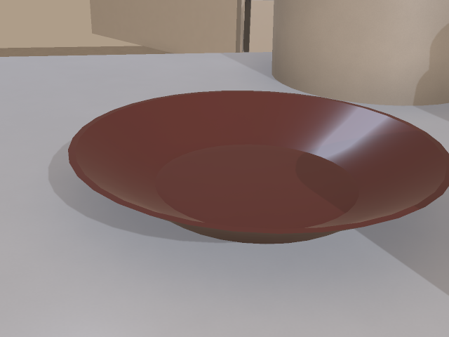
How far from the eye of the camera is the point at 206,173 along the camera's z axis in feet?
0.872

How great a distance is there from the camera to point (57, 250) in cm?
20.7

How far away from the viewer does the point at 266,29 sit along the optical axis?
45.49 inches

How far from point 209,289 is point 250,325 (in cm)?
2.2

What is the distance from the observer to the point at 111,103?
378mm

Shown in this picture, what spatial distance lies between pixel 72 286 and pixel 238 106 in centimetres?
16.2

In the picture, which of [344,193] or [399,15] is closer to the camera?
[344,193]

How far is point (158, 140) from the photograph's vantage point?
287 mm

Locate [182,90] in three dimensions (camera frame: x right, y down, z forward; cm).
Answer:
(-3.1, -5.7, 41.1)

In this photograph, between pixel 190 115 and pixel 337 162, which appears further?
pixel 190 115

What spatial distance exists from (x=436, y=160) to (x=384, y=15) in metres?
0.159

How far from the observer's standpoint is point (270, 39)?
116.4cm

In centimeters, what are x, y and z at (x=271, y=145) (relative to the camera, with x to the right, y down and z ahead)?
(2.5, -1.2, 30.1)

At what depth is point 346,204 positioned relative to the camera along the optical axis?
0.783ft

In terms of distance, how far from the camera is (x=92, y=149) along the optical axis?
0.809 ft

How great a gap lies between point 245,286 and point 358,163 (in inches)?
4.33

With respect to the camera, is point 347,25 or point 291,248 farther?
point 347,25
